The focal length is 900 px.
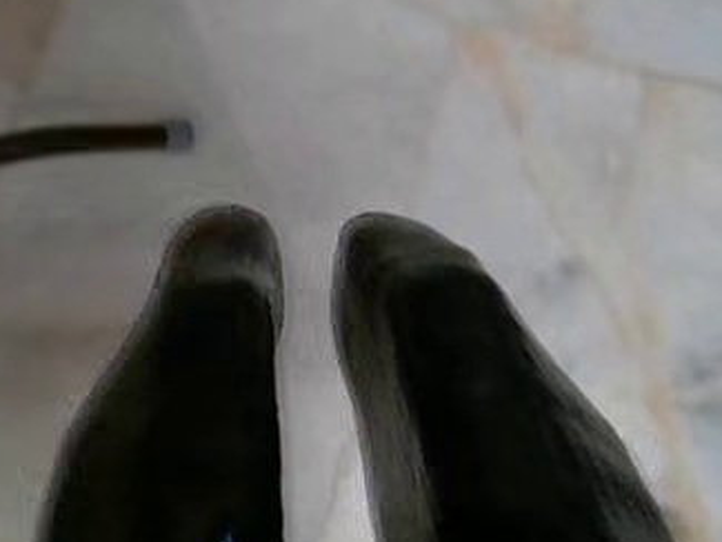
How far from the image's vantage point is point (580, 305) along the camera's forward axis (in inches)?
28.48

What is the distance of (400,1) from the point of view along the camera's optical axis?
760mm

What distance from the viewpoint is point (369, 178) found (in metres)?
0.727

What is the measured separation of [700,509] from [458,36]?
40.1 centimetres

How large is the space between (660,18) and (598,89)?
86 millimetres

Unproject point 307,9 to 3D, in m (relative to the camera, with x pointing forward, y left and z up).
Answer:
(0.754, 0.045, 0.223)

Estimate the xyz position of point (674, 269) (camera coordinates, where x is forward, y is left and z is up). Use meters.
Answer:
(0.734, -0.237, 0.003)

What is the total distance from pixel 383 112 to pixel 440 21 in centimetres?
9.7

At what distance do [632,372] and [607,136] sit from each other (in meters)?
0.185

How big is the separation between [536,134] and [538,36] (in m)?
0.087

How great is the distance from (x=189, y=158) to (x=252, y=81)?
8.5cm

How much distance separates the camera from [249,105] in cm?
73.3

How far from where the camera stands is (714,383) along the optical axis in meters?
0.722

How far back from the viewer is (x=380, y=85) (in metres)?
0.742

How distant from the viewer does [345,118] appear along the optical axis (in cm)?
73.4

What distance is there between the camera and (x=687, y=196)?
0.745 m

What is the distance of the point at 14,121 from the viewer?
732 mm

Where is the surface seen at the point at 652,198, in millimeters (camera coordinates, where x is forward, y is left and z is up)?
(742, -225, 59)
